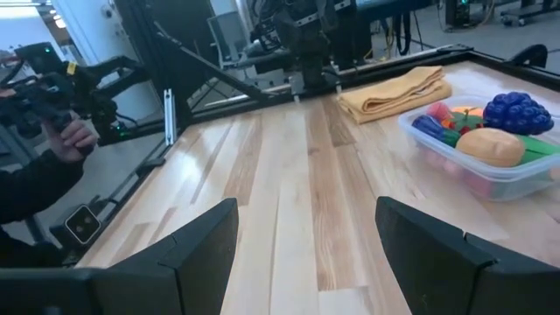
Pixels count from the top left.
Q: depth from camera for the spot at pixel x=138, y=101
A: Maybe 3.371 m.
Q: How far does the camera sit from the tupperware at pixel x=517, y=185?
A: Roughly 0.273 m.
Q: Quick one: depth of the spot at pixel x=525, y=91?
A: It's 0.472 m away.
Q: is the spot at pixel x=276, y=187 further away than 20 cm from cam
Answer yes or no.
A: yes
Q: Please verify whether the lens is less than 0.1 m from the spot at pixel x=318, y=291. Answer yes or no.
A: no
